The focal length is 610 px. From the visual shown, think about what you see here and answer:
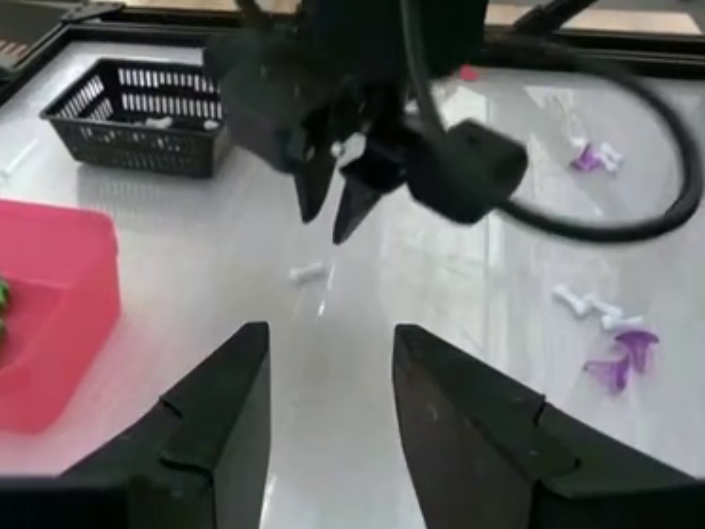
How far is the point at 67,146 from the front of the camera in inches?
19.24

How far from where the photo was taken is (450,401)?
0.264 ft

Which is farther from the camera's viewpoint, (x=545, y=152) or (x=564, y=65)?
(x=564, y=65)

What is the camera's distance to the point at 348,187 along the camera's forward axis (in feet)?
1.13

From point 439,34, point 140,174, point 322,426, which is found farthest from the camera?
point 140,174

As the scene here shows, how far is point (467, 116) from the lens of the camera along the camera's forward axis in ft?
1.91

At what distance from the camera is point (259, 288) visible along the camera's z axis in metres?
0.41

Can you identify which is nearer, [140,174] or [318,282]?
[318,282]

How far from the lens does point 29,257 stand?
1.278ft

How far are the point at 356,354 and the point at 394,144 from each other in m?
0.13

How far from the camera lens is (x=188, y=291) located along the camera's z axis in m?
0.41

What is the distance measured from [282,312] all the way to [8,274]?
7.69 inches

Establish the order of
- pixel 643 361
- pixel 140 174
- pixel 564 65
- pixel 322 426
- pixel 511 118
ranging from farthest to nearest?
pixel 564 65
pixel 511 118
pixel 140 174
pixel 643 361
pixel 322 426

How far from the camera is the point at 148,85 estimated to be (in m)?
0.55

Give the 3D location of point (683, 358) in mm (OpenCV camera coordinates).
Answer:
(192, 55, 386)

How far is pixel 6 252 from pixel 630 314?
1.346 ft

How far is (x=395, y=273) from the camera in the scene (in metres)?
0.43

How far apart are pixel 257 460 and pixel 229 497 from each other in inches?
0.83

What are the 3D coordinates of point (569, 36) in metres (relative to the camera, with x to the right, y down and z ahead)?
(0.227, -0.242, 0.670)

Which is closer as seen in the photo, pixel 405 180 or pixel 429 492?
pixel 429 492

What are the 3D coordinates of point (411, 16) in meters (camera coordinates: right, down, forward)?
(0.019, -0.085, 0.209)

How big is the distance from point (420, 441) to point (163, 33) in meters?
0.70

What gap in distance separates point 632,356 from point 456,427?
1.122ft
